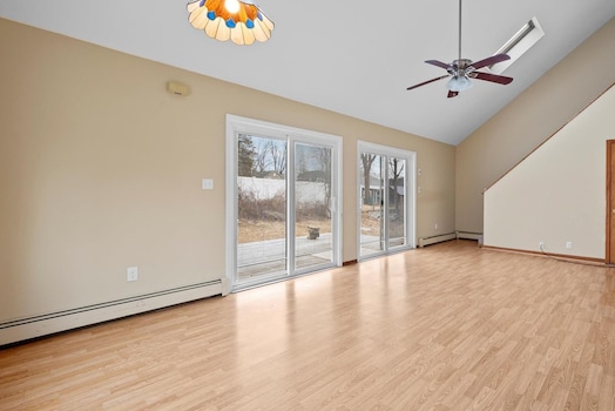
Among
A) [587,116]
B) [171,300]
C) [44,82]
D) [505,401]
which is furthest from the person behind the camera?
[587,116]

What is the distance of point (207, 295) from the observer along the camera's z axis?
3806 millimetres

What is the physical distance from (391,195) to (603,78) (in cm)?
505

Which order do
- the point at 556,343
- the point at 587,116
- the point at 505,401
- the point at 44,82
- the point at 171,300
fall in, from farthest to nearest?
1. the point at 587,116
2. the point at 171,300
3. the point at 44,82
4. the point at 556,343
5. the point at 505,401

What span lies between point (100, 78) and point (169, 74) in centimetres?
64

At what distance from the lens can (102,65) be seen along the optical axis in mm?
3063

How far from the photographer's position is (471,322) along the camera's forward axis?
2841mm

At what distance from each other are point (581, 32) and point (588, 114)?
208 cm

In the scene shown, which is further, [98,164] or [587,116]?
[587,116]

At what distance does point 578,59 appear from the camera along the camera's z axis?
19.7ft

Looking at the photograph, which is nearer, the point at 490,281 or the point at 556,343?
the point at 556,343

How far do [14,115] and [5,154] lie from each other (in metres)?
0.33

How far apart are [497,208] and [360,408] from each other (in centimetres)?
580

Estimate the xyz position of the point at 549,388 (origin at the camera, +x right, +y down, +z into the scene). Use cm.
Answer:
(154, 115, 184)

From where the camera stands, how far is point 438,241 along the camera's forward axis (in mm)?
7465

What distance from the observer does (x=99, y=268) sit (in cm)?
311

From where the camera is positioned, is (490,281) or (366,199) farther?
(366,199)

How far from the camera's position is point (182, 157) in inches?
140

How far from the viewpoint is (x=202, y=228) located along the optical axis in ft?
12.3

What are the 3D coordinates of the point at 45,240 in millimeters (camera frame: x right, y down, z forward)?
(-2230, 289, 2855)

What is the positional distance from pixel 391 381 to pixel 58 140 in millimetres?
3359

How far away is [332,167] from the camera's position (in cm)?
514

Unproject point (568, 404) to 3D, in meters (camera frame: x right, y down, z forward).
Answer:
(1.53, 1.16, 1.69)
